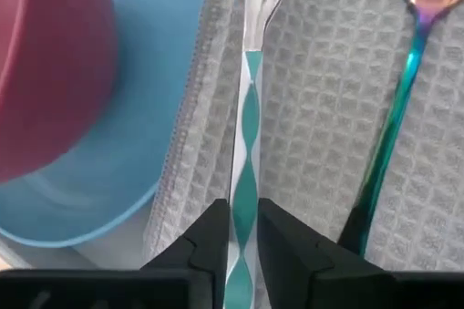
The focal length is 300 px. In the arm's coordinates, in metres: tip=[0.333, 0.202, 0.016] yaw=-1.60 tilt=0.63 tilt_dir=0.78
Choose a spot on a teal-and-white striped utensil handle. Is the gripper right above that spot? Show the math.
Teal-and-white striped utensil handle: at (245, 129)
Going straight down, the gripper lands at: (241, 208)
Offset right in the image: about 0.004 m
Offset up in the image: about 0.029 m
Image right, in the arm's axes = (cos(yaw), sin(yaw)) = (cos(-1.60), sin(-1.60)) = (-0.029, -1.000)
Image up, in the arm's axes = (-sin(yaw), cos(yaw)) = (1.000, -0.029)
Move = offset right * image right + offset up * image up = 0.004 * (-0.029, -1.000) + 0.029 * (1.000, -0.029) = (0.029, -0.005) m
Target = tip + move = (0.333, 0.202) + (0.029, -0.005) = (0.362, 0.197) m
Length of the move = sqrt(0.029^2 + (-0.005)^2) = 0.029 m
Lined up (within 0.02 m)? 0.029 >= 0.02, so no
